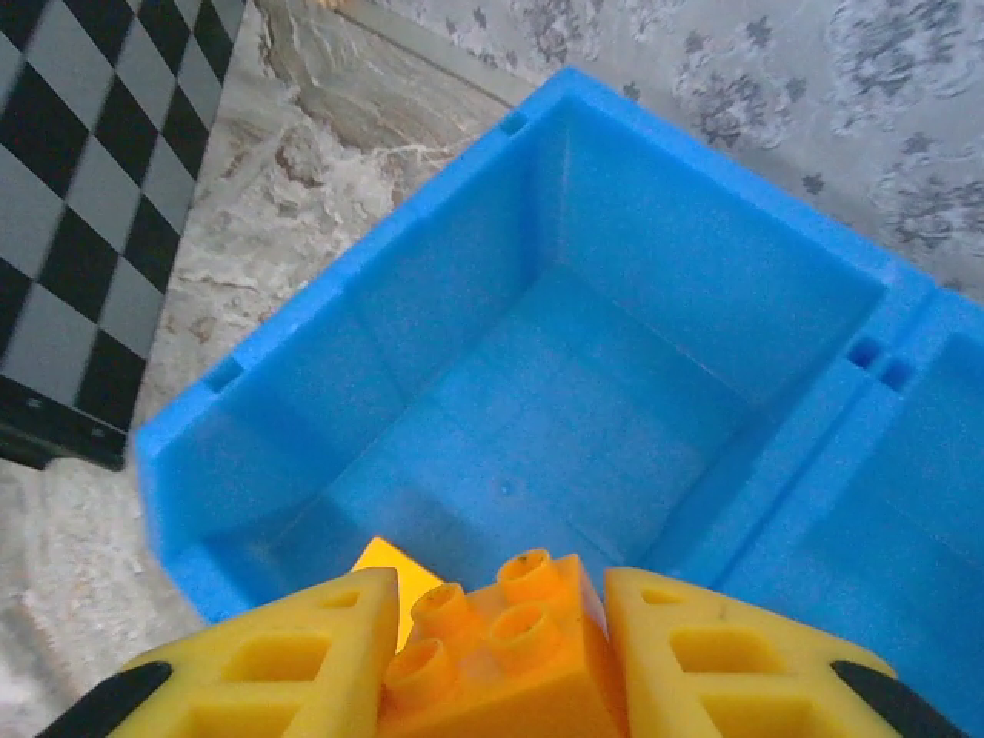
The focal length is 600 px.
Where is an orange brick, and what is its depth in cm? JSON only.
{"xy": [511, 657], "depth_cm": 7.3}
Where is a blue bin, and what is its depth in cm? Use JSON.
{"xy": [603, 349], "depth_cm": 30.2}
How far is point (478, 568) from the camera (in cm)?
26.4
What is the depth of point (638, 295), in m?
0.289
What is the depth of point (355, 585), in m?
0.083
